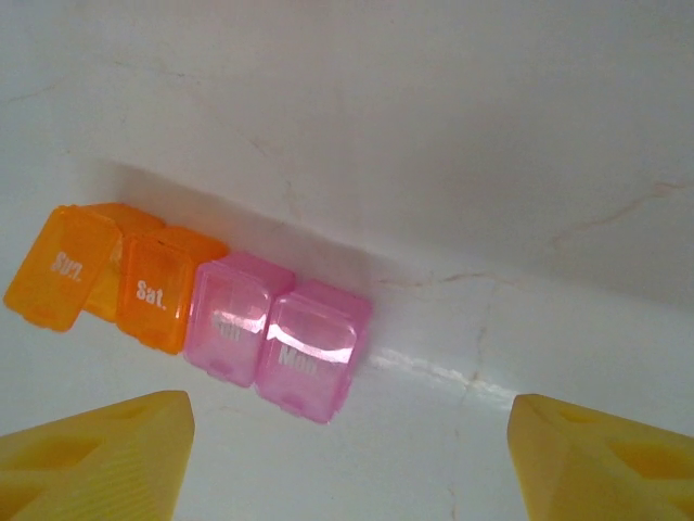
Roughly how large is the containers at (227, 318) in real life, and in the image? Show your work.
Actual size ≈ 4.2 cm
Endpoints: (205, 371), (254, 257)
Apparent size = √((254 − 205)² + (371 − 257)²) = 124 px
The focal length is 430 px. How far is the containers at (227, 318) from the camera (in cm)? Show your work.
Depth = focal length × actual size ÷ apparent size = 430 × 4.2 ÷ 124 = 14.6 cm
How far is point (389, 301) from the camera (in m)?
0.143
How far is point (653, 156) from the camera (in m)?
0.110
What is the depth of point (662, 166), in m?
0.110
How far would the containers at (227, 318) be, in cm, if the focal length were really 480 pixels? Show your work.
Depth = focal length × actual size ÷ apparent size = 480 × 4.2 ÷ 124 = 16.3 cm
